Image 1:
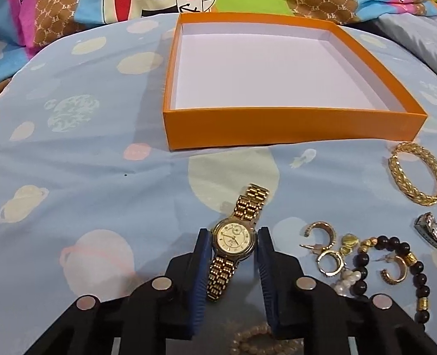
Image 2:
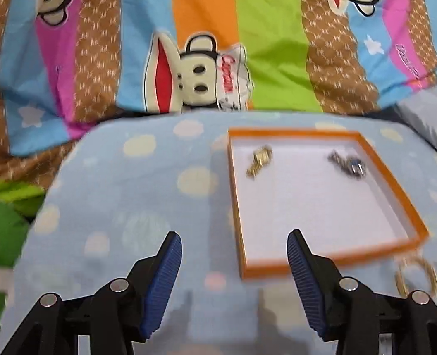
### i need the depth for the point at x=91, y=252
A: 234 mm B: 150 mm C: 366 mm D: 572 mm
A

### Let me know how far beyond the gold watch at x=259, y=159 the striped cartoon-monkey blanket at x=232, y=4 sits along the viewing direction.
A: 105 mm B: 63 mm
A

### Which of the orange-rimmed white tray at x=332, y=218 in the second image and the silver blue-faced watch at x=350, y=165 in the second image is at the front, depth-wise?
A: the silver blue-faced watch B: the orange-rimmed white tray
B

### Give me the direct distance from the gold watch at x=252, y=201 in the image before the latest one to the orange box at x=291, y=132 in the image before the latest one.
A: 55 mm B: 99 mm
A

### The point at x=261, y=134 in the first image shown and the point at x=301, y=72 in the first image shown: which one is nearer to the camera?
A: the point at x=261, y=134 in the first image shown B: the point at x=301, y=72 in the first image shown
A

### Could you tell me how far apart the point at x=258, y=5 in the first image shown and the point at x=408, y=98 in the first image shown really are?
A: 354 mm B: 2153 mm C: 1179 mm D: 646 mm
A

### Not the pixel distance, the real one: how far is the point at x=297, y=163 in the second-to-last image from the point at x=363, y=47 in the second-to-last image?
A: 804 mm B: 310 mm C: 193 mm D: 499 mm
C

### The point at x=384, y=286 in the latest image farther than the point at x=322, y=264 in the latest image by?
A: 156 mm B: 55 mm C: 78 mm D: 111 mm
D

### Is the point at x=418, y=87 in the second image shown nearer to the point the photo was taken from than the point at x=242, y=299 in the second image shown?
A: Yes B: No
B

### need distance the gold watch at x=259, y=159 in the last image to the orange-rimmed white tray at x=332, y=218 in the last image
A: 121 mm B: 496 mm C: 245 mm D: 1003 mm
A

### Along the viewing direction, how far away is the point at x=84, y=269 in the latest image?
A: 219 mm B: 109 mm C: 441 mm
A

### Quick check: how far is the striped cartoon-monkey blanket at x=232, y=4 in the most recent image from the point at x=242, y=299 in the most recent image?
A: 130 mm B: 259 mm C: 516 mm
C

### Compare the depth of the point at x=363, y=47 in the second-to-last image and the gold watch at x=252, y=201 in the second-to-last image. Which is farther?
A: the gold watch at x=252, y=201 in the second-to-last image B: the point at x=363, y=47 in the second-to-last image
B

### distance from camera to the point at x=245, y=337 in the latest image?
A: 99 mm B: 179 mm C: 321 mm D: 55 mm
B

